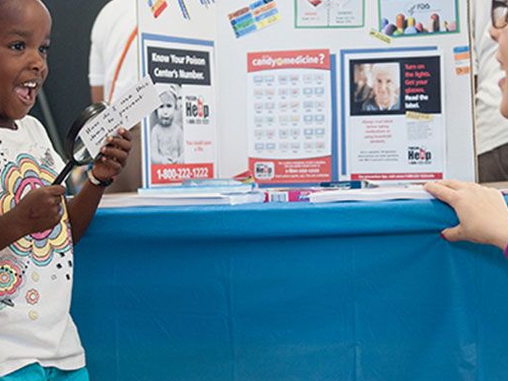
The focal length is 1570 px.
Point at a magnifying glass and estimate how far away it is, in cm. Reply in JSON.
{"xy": [79, 140], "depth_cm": 241.5}
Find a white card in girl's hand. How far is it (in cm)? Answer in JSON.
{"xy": [119, 115], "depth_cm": 234.9}
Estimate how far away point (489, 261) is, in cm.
248.0
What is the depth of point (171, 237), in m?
2.55
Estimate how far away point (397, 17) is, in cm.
287.1
